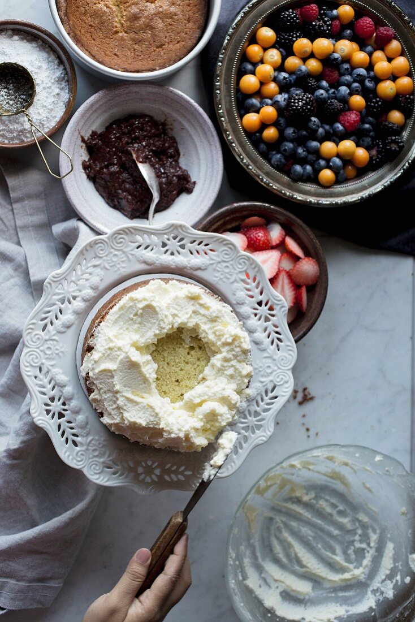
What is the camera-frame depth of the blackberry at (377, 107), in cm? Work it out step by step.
Edges: (376, 96), (376, 118)
Physical span across the line of sight: about 2.4 cm
Span in pixels = 118 - 96 = 22 px
Focal length: about 1020 px
Distance from the camera = focal length * physical span / span in pixels = 1020 * 2.4 / 22 = 111.3 cm
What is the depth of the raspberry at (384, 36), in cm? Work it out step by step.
Edges: (383, 26), (383, 48)
Physical span across the line of sight: about 2.4 cm
Span in pixels = 48 - 26 = 22 px
Distance from the camera = focal length * physical span / span in pixels = 1020 * 2.4 / 22 = 111.3 cm
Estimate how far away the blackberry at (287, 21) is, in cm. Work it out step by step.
Edges: (289, 8), (289, 31)
Physical span across the line of sight: about 2.4 cm
Span in pixels = 31 - 8 = 23 px
Distance from the camera = focal length * physical span / span in pixels = 1020 * 2.4 / 23 = 106.4 cm
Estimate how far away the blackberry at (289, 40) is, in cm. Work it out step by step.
Edges: (296, 30), (282, 48)
Physical span across the line of sight: about 2.5 cm
Span in pixels = sqrt((296 - 282)^2 + (48 - 30)^2) = 23 px
Distance from the camera = focal length * physical span / span in pixels = 1020 * 2.5 / 23 = 110.9 cm
